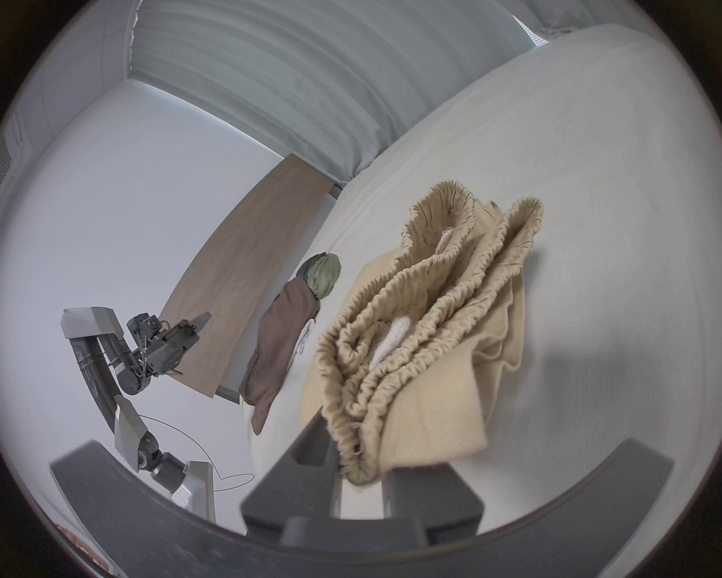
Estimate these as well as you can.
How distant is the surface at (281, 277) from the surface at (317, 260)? about 54.4cm
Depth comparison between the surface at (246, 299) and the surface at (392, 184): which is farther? the surface at (246, 299)
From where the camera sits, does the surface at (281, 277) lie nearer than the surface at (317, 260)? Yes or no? no
